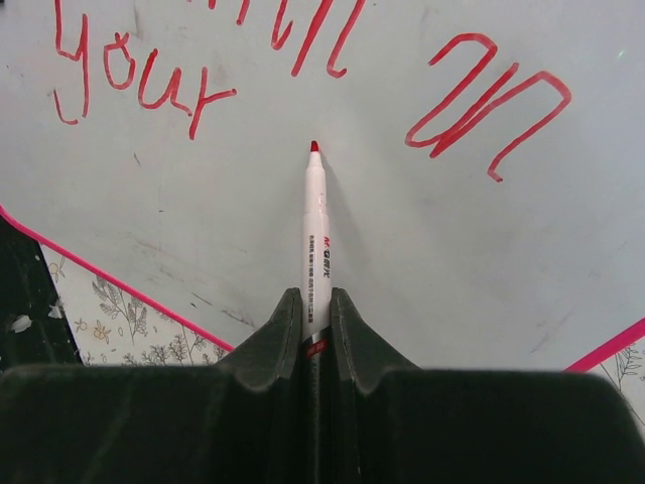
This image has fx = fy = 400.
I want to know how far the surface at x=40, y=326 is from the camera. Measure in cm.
Roughly 30.4 cm from the viewpoint.
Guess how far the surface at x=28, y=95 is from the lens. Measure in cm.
I'd say 20.0 cm.
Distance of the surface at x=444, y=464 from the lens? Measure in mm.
Around 30 mm.
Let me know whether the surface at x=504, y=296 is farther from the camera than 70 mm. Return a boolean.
true
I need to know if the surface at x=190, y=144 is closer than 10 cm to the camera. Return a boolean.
false
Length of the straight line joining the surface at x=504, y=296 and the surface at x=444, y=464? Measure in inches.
Roughly 5.9 in.
